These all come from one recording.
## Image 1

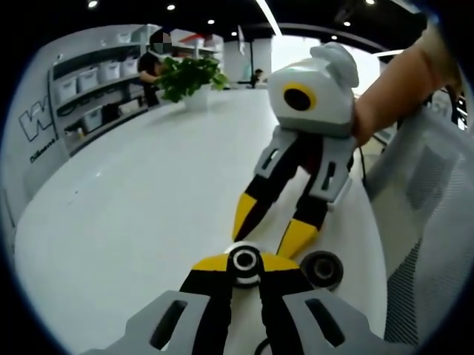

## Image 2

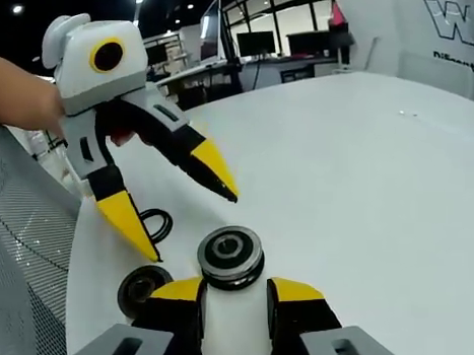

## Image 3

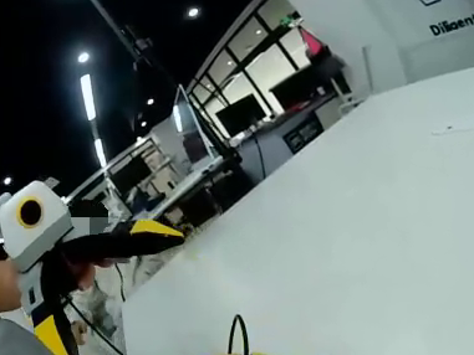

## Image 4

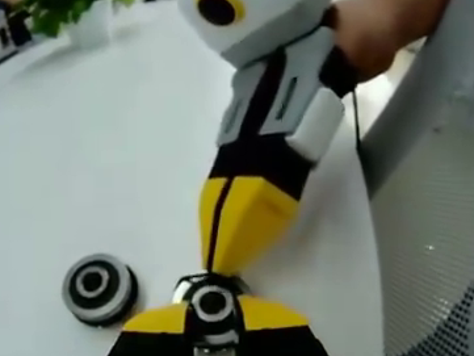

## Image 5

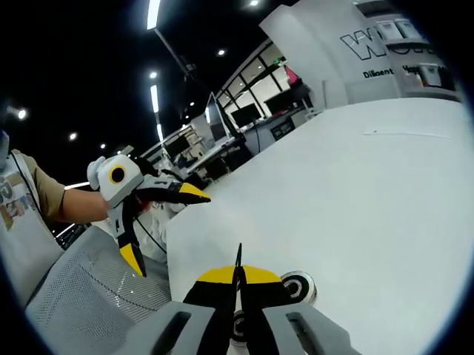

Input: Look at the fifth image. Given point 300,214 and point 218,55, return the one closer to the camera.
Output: Point 300,214
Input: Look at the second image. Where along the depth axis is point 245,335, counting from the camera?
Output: 0.097 meters
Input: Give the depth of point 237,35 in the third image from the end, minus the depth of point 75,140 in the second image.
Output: 3.318 meters
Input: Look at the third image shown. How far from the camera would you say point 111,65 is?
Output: 2.625 meters
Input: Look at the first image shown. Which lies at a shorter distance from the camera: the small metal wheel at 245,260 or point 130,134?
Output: The small metal wheel at 245,260
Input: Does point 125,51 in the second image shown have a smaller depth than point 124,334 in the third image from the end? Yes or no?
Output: Yes
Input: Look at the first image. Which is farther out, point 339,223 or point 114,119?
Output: Point 114,119
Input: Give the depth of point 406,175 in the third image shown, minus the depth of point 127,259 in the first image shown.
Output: 0.169 meters
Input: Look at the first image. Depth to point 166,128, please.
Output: 0.497 meters
